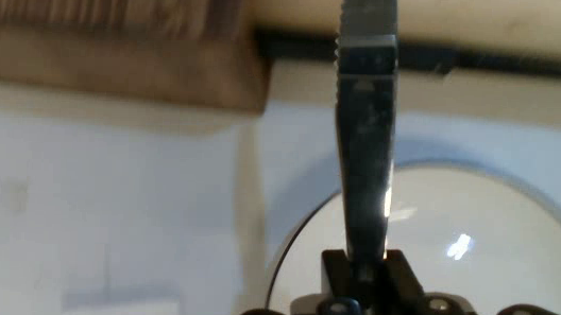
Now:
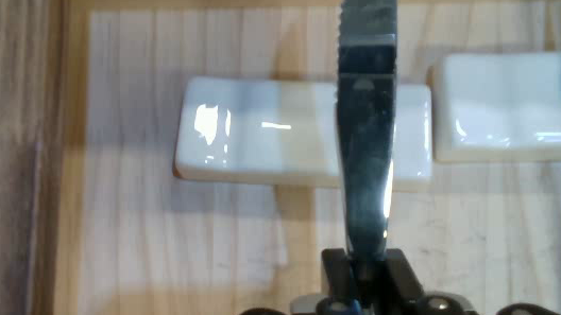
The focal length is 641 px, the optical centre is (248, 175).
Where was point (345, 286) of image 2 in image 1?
on the gripper
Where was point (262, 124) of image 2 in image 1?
out of view
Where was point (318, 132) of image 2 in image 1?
out of view
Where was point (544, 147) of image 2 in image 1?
out of view
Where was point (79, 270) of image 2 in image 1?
out of view
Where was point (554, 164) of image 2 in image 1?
out of view
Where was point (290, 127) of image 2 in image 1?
out of view
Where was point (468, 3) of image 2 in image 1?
out of view
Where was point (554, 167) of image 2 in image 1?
out of view
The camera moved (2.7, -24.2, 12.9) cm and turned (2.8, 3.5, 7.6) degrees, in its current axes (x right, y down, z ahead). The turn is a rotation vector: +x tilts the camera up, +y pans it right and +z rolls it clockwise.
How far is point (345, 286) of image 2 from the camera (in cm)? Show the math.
Match in image 1: it moves with the camera, so can't triangulate
Depth by eye ~ 15.8 cm
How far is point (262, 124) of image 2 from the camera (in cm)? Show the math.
Match in image 1: out of view, so can't triangulate
Depth by eye ~ 25.6 cm
